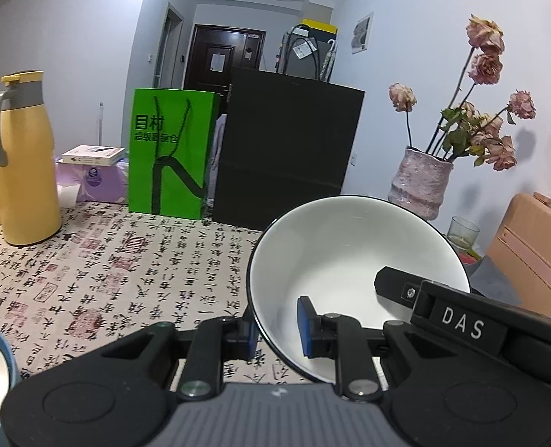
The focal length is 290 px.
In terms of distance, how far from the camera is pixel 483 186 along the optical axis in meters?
0.788

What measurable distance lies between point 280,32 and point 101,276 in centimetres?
505.0

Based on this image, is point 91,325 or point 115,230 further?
point 115,230

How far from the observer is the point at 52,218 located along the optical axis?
1.460ft

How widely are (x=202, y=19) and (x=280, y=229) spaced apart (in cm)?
530.3

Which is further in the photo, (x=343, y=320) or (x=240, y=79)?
(x=240, y=79)

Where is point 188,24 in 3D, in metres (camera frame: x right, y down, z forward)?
(-1.435, -3.298, 3.732)

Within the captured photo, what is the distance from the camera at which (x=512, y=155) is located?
0.436m

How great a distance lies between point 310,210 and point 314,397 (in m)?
0.122

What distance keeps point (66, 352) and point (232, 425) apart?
337mm

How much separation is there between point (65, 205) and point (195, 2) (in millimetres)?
4917

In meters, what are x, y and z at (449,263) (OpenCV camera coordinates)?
(0.100, 0.023, 0.143)

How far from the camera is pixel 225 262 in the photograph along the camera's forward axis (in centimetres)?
50.0

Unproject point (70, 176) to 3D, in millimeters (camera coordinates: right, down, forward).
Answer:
(-499, -119, 561)

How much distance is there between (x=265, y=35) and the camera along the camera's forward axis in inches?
163.62

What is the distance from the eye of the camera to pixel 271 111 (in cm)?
53.9

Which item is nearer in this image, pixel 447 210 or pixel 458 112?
pixel 458 112

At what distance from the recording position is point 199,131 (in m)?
0.552

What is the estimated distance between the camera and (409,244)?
165mm

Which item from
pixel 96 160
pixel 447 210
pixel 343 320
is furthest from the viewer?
pixel 447 210

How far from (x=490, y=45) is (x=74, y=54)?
333.3cm

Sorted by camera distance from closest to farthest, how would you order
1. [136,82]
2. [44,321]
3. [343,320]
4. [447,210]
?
[343,320] < [44,321] < [447,210] < [136,82]

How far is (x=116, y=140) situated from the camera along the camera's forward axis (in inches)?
99.86
